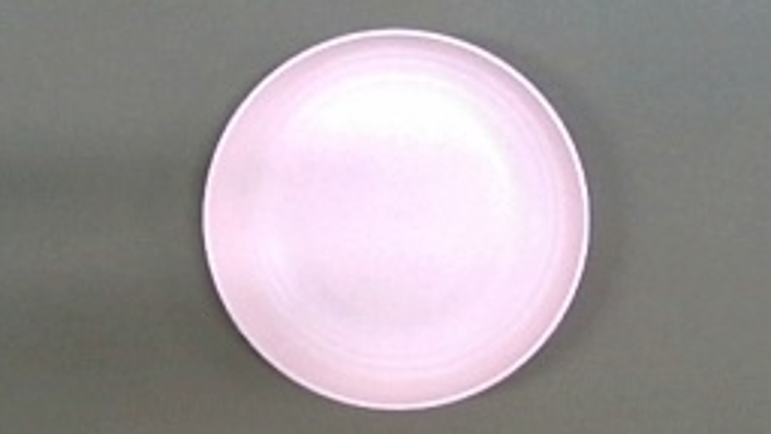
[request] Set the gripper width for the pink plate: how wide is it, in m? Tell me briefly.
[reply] The breadth of the pink plate is about 0.196 metres.
